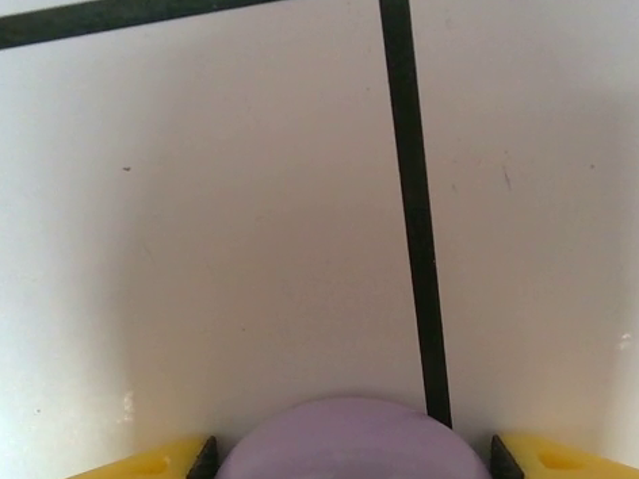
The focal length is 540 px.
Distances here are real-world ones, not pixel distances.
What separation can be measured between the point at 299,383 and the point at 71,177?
47 millimetres

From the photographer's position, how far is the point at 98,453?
0.09 metres

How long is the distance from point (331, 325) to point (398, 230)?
0.72 inches

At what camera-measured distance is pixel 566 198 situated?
76 mm

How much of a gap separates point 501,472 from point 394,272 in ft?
0.12

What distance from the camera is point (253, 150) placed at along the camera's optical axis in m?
0.08

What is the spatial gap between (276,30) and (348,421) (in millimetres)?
58

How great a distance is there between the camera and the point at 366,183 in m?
0.08

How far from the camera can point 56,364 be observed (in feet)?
0.29

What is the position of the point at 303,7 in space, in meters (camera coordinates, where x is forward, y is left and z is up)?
(0.071, 0.002, 0.030)

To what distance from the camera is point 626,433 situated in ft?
0.28

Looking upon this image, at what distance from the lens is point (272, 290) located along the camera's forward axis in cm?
8.2

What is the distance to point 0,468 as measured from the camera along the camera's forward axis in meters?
0.09

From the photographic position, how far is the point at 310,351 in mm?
85

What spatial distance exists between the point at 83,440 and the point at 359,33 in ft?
0.26

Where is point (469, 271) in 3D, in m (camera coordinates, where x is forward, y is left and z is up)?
(0.080, -0.023, -0.005)

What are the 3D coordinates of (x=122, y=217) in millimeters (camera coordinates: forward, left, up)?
(80, 29, 3)

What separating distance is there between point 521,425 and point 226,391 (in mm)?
50
